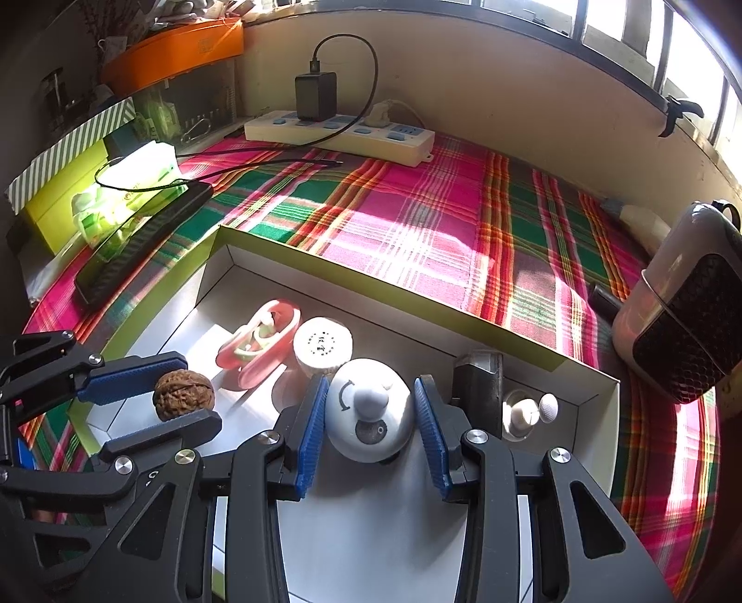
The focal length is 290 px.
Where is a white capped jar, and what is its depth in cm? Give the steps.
Location: (323, 345)
Edge pixels: (299, 366), (343, 325)
Size in the image = √((343 - 299)² + (366 - 325)²) = 60 px
Actual size ≈ 2.7 cm
Depth = focal length · actual size / size in the image = 290 · 2.7 / 60 = 13.1 cm
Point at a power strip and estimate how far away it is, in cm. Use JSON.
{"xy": [338, 129], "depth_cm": 28.3}
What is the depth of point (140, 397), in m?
0.119
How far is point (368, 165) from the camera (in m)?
0.271
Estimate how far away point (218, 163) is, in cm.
28.5
